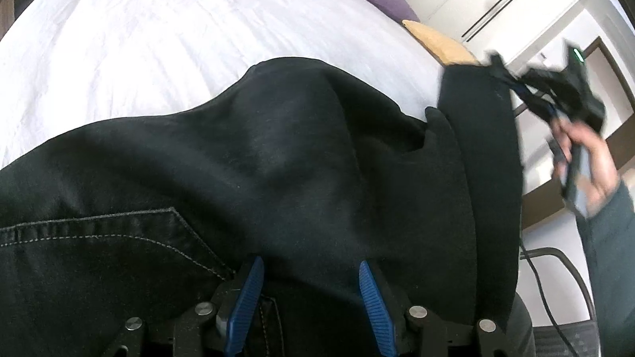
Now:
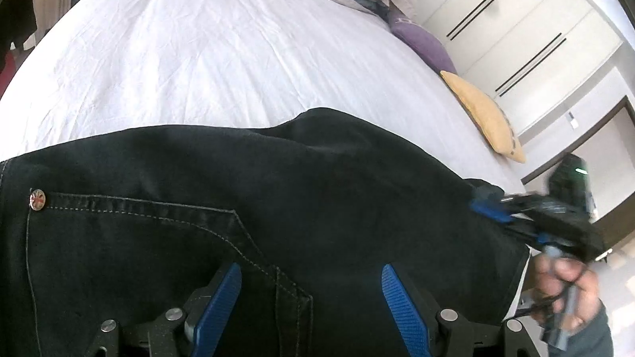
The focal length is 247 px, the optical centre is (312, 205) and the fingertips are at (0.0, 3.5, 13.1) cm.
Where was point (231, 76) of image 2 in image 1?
[163, 51]
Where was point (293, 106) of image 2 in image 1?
[237, 68]
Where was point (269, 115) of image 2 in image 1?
[209, 82]
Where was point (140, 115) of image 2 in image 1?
[66, 117]
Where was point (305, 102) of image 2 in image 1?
[251, 61]
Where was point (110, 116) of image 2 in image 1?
[37, 128]
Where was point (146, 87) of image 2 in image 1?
[73, 87]
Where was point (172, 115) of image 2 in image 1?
[98, 108]
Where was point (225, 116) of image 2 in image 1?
[157, 95]
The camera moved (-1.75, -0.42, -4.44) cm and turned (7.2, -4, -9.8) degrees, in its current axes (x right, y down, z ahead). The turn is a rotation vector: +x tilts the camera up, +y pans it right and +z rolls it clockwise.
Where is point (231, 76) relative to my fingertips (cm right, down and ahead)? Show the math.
In image 1: (163, 51)
Lens distortion: too large to triangulate
Depth by eye ≈ 27.2 cm
Right of the camera ≈ -10.4 cm
Down from the camera ≈ -16.5 cm
From the fingertips = (right, down, depth) - fingertips = (-10.4, -16.5, 27.2) - (0.0, 3.5, 13.1) = (-10.4, -20.0, 14.1) cm
Between the fingers? no
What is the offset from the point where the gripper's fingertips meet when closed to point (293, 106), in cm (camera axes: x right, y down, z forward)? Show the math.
In image 1: (237, 68)
Lens distortion: too large to triangulate
Depth by eye ≈ 30.2 cm
Right of the camera ≈ -2.5 cm
Down from the camera ≈ -12.8 cm
From the fingertips = (right, down, depth) - fingertips = (-2.5, -12.8, 30.2) - (0.0, 3.5, 13.1) = (-2.5, -16.3, 17.1) cm
Between the fingers? no
